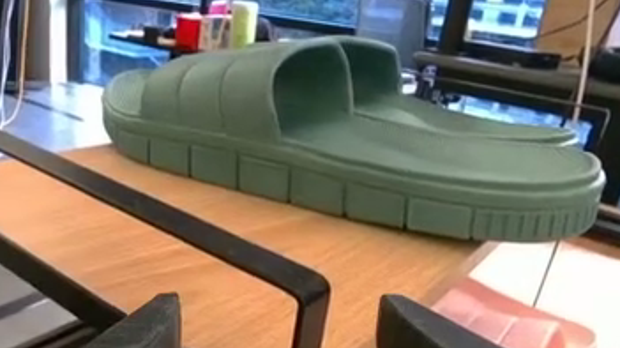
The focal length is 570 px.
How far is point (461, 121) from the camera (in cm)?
32.0
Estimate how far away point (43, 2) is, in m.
4.541
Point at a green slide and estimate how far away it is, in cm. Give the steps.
Location: (239, 119)
Opposite edges: (121, 74), (599, 193)
Size in the image = √((599 − 121)² + (193 − 74)²) = 493 px
True size ≈ 20.8 cm
Depth = focal length × true size / size in the image = 570 × 20.8 / 493 = 24.0 cm
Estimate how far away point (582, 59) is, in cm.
96.4
